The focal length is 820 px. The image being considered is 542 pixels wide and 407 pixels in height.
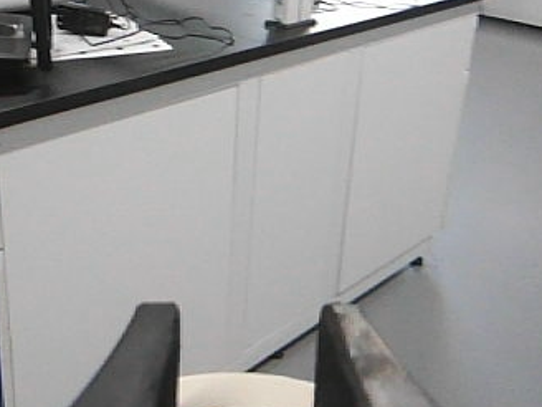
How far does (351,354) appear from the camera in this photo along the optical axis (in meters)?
0.102

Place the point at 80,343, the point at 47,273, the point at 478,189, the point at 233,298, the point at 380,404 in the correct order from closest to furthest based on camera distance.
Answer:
the point at 380,404 → the point at 47,273 → the point at 80,343 → the point at 233,298 → the point at 478,189

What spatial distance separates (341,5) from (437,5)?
0.826 feet

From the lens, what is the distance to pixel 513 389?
6.217 ft

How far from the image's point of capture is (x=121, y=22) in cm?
154.5

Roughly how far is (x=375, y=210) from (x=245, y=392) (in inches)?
73.98

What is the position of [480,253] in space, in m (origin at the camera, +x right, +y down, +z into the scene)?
(0.622, 0.149, 2.461)

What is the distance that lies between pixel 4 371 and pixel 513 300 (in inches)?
56.41

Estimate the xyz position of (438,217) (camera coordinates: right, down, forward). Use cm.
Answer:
(47.7, 3.9, 234.1)

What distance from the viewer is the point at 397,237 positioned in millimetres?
2179

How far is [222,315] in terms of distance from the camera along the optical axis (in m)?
1.684

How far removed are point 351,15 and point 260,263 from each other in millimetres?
558

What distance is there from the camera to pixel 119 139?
1.293m

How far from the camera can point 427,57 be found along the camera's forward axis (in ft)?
6.449

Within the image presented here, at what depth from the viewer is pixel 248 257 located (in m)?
1.685

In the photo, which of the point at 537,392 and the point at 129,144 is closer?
the point at 129,144

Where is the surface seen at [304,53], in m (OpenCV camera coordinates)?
(0.067, -0.294, 1.592)

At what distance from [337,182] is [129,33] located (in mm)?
618

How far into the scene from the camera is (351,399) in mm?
96

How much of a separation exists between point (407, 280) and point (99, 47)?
1.225m

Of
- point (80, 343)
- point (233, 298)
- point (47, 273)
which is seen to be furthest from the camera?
point (233, 298)

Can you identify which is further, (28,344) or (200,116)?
(200,116)

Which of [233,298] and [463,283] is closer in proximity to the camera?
[233,298]
